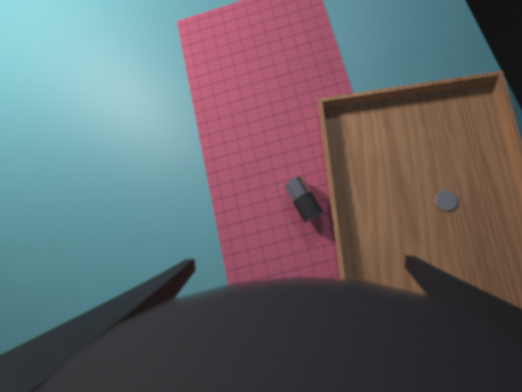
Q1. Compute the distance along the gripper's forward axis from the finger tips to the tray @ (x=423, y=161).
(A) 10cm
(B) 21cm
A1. B

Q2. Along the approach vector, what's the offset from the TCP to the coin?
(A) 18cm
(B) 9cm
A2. A

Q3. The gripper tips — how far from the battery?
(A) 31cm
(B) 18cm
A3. B

